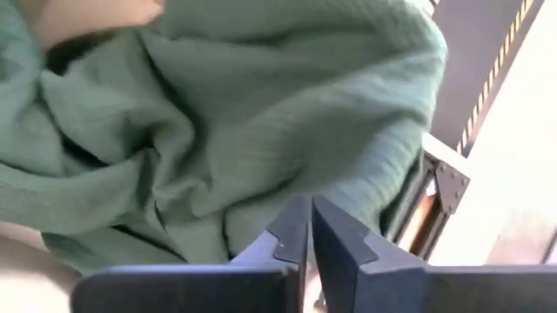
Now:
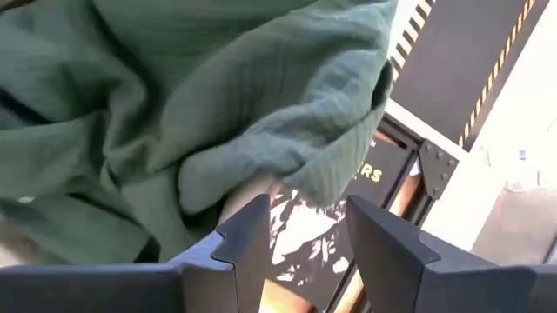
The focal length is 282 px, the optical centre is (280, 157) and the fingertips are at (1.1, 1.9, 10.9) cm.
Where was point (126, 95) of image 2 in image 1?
[175, 136]
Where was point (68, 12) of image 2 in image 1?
[127, 60]
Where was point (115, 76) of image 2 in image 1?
[166, 118]
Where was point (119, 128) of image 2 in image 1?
[168, 168]
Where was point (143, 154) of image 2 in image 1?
[189, 195]
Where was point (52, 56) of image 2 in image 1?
[117, 105]
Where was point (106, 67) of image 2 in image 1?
[160, 110]
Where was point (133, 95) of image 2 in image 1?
[182, 136]
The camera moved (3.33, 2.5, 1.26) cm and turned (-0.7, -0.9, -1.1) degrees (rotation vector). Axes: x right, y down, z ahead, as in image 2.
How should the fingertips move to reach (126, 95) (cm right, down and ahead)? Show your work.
Match in image 1: (175, 136)
Lens distortion: small
Without the rotation = (175, 136) rotated by (0.7, 0.9, 1.1) degrees = (180, 131)
Disparity in x = 180 - 126 = 54 px
Pixels from centre = 180 - 280 = -100 px
Depth = (focal length * move right - pixels from centre * move ahead) / disparity = (282 * 3.33 - (-100) * 1.26) / 54 = (939.06 - (-126)) / 54 = 1065.06 / 54 = 19.7 cm
Right of the camera = (x - centre x) * depth / focal length = (126 - 280) * 19.7 / 282 = -10.8 cm
Down from the camera = (y - centre y) * depth / focal length = (95 - 157) * 19.7 / 282 = -4.3 cm
From the fingertips = (right, down, depth) - fingertips = (-10.8, -4.3, 19.7) - (1.1, 1.9, 10.9) = (-11.9, -6.2, 8.8) cm
Between the fingers? no
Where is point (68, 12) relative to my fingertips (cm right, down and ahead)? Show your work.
Match in image 1: (127, 60)
Lens distortion: small
Without the rotation = (127, 60) rotated by (0.7, 0.9, 1.1) degrees = (134, 54)
Disparity in x = 134 - 68 = 66 px
Pixels from centre = 134 - 280 = -146 px
Depth = (focal length * move right - pixels from centre * move ahead) / disparity = (282 * 3.33 - (-146) * 1.26) / 66 = (939.06 - (-183.96)) / 66 = 1123.02 / 66 = 17.0 cm
Right of the camera ≈ -13.0 cm
Down from the camera ≈ -8.9 cm
From the fingertips = (right, down, depth) - fingertips = (-13.0, -8.9, 17.0) - (1.1, 1.9, 10.9) = (-14.1, -10.8, 6.1) cm
Between the fingers? no
